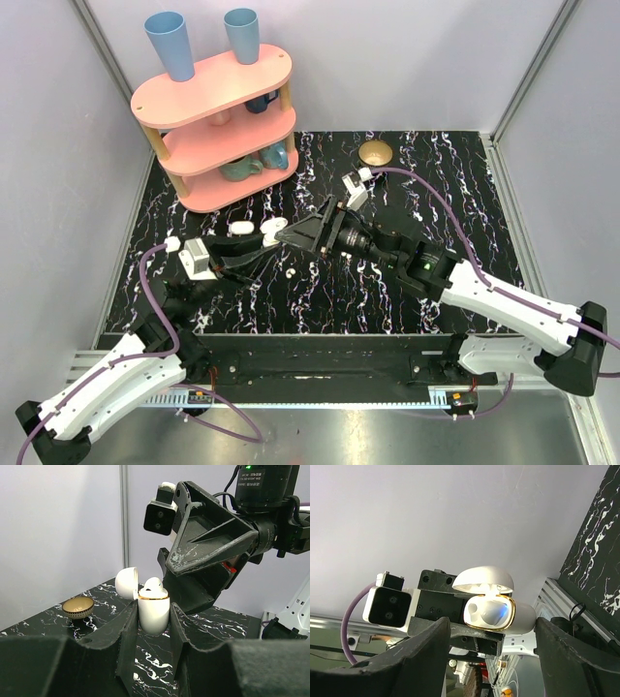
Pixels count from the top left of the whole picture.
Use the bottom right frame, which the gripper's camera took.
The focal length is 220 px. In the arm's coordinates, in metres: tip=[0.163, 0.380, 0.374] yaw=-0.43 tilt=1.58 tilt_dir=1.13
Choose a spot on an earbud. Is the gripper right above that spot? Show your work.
Earbud: at (494, 612)
Where the gripper would land: (491, 621)
Gap right in the image ~ 0.018 m
Gap up in the image ~ -0.005 m (measured parallel to the ground, though from here the point appears above the landing spot)
Image right, in the arm's axes = (cos(yaw), sin(yaw)) = (cos(-0.43), sin(-0.43)) = (0.909, -0.417)
Image up, in the arm's axes = (-sin(yaw), cos(yaw)) = (0.417, 0.909)
Move = gap right * image right + gap up * image up = 0.018 * (0.909, -0.417) + (-0.005) * (0.417, 0.909) = (0.014, -0.012) m
Goal = tip + move = (0.163, 0.380) + (0.014, -0.012) = (0.177, 0.368) m
Distance to move = sqrt(0.014**2 + (-0.012)**2) = 0.018 m
Lined up (within 0.02 m)? 0.018 < 0.02, so yes
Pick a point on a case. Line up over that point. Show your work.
Case: at (523, 615)
Where the gripper would land: (491, 621)
Gap right in the image ~ 0.022 m
Gap up in the image ~ -0.007 m (measured parallel to the ground, though from here the point appears above the landing spot)
Image right, in the arm's axes = (cos(yaw), sin(yaw)) = (cos(-0.43), sin(-0.43)) = (0.909, -0.417)
Image up, in the arm's axes = (-sin(yaw), cos(yaw)) = (0.417, 0.909)
Move = gap right * image right + gap up * image up = 0.022 * (0.909, -0.417) + (-0.007) * (0.417, 0.909) = (0.017, -0.016) m
Goal = tip + move = (0.163, 0.380) + (0.017, -0.016) = (0.180, 0.364) m
Distance to move = sqrt(0.017**2 + (-0.016)**2) = 0.023 m
Lined up to begin with (within 0.02 m)? 0.023 >= 0.02, so no
